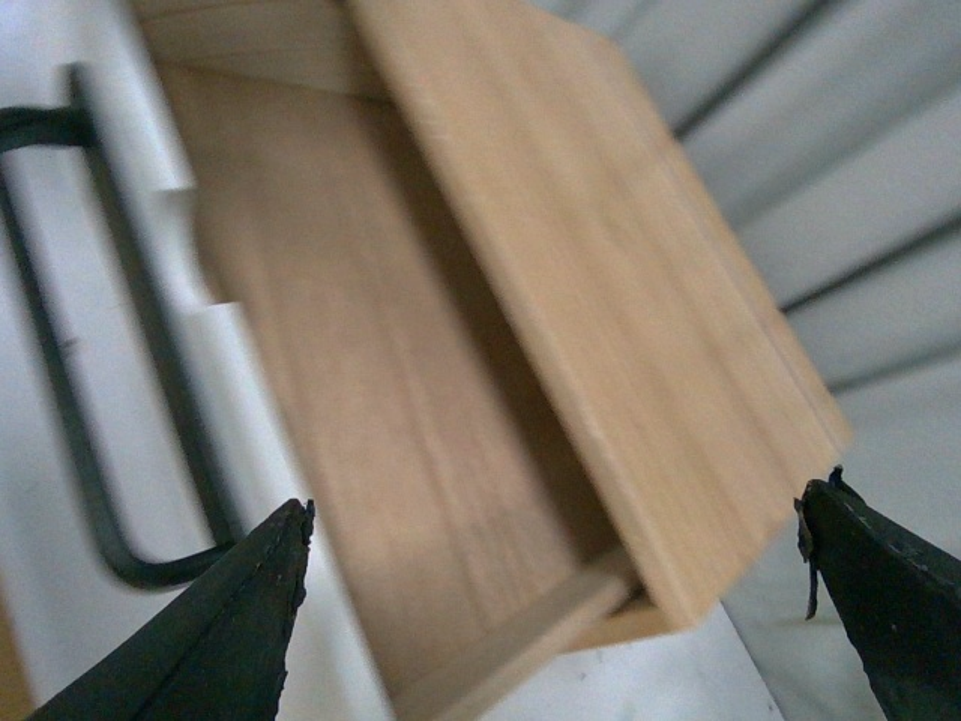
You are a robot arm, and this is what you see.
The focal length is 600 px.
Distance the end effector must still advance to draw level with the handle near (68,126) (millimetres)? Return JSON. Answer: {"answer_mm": 126}
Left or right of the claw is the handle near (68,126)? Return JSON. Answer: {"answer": "left"}
